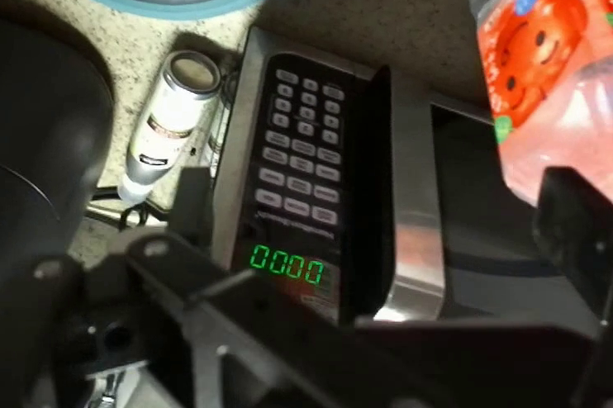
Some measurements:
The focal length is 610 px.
Is the smaller bottle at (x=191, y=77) narrow enough for the robot's fingers, which open to 100 mm? True or false?
Answer: True
If we moved the white cap at (x=132, y=190) instead of the camera, which way sideways would it need to go to be horizontally centred in the photo?
Answer: Right
